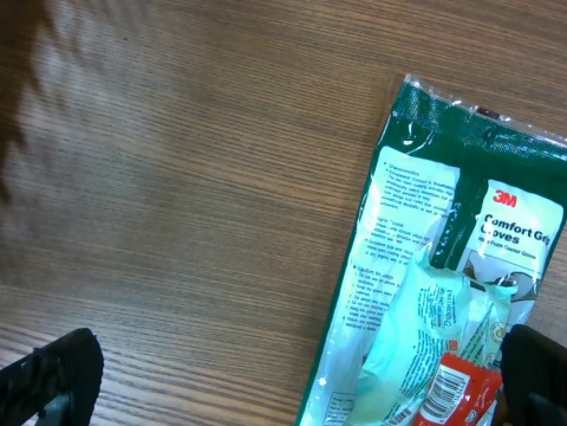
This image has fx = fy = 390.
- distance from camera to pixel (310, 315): 25.1 centimeters
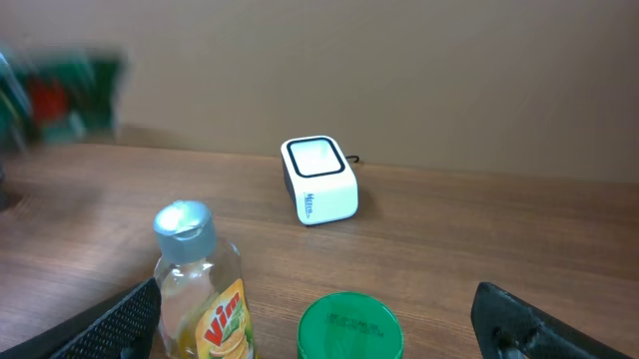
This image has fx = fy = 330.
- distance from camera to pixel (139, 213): 49.5 centimeters
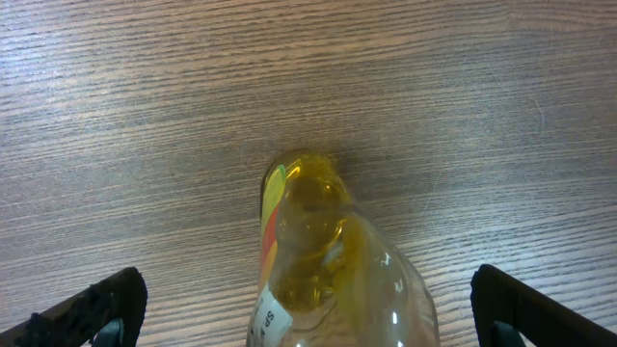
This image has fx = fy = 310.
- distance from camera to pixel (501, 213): 21.0 centimeters
